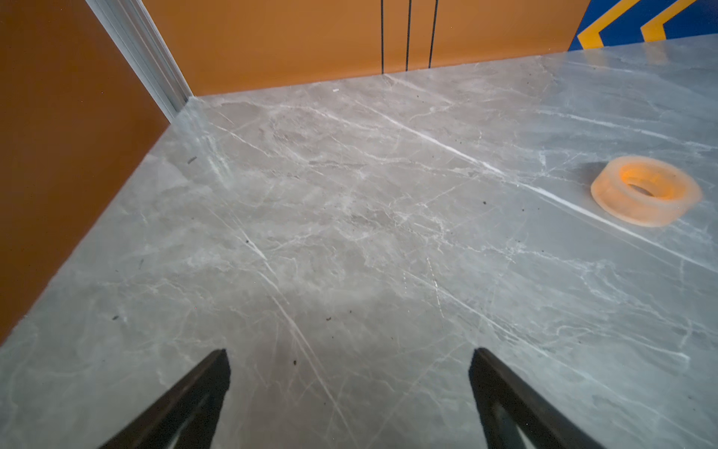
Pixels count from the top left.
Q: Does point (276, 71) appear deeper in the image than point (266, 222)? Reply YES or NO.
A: YES.
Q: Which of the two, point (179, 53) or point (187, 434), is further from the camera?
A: point (179, 53)
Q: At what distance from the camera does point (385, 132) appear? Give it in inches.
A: 11.1
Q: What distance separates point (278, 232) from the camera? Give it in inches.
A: 8.5
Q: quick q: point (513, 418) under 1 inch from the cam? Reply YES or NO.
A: NO.
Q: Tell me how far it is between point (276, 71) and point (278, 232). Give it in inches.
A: 11.8
